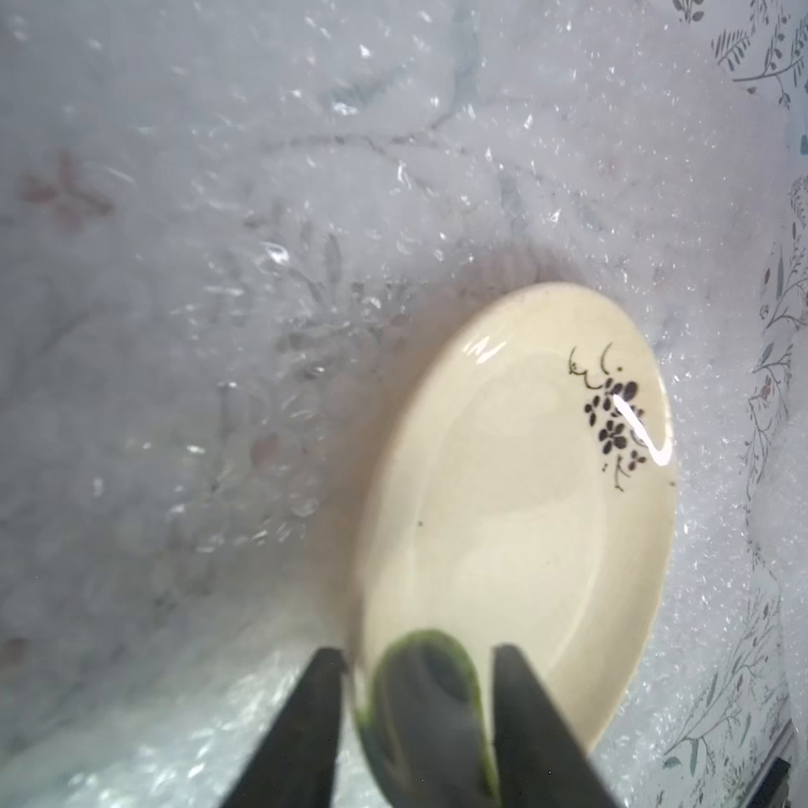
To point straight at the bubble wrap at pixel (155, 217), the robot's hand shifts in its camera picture up.
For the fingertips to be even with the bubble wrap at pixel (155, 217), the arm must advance 2.5 centimetres.
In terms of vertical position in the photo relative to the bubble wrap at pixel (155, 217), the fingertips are further down.
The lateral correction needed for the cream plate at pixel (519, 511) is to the right.
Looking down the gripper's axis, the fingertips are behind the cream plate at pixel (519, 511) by 5.4 centimetres.
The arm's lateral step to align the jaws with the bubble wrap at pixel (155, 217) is 5.0 centimetres left.
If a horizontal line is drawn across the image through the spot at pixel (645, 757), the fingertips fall above it.
